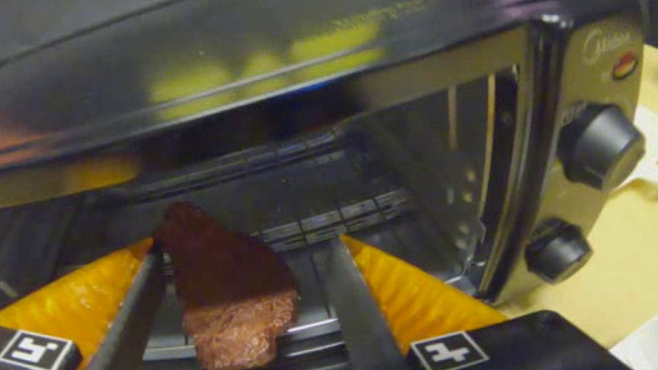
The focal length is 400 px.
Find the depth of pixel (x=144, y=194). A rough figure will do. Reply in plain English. The depth is 29 centimetres.
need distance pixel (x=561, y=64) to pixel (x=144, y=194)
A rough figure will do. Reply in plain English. Roughly 29 centimetres.
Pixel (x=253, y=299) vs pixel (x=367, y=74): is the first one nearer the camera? No.
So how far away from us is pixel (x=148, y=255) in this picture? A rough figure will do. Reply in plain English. Around 14 centimetres.
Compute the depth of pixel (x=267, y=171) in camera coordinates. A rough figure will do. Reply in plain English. The depth is 30 centimetres.
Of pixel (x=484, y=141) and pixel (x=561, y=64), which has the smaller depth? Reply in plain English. I'd say pixel (x=561, y=64).
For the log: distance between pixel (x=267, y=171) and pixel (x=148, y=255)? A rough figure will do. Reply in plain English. Estimated: 17 centimetres.
